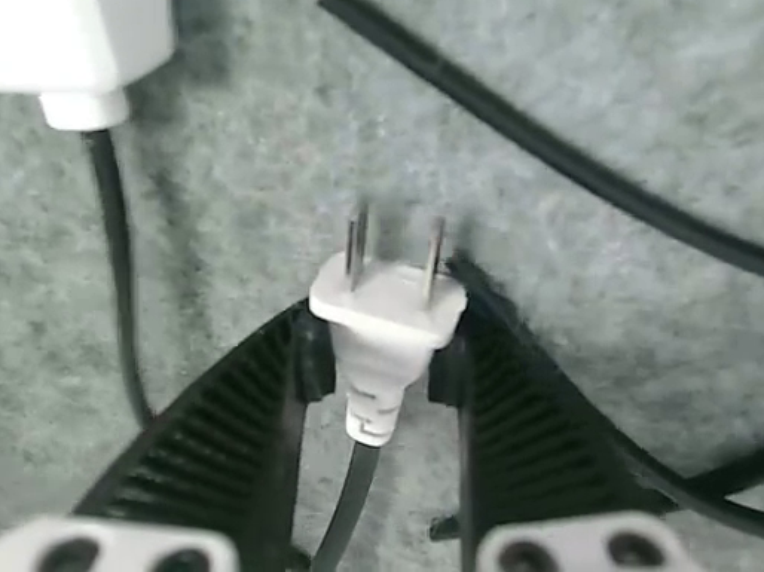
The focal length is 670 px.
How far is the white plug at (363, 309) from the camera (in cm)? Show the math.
Actual size ≈ 2.3 cm
Edges: (316, 280), (433, 352)
Apparent size = sqrt((433 - 316)^2 + (352 - 280)^2) = 137 px
Distance = focal length * actual size / apparent size = 670 * 2.3 / 137 = 11.2 cm
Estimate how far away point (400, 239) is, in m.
0.11
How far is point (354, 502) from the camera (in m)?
0.14
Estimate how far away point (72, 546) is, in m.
0.07
